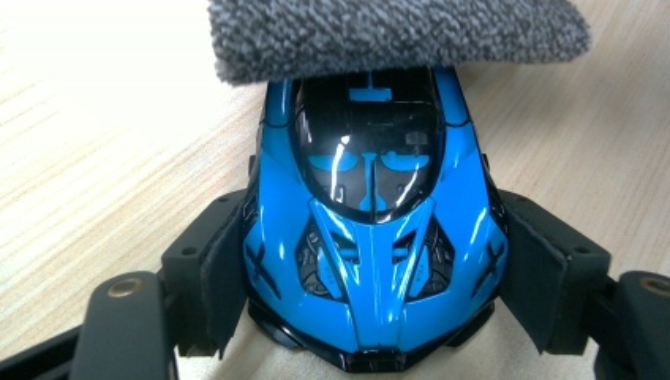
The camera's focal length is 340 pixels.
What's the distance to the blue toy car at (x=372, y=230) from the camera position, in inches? Around 3.1 in
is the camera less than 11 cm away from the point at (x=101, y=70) No
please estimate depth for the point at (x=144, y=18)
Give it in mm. Around 167 mm
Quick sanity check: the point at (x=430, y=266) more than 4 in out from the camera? No
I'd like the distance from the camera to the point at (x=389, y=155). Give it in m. Around 0.085 m
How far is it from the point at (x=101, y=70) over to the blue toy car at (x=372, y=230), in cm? Around 14.4 cm
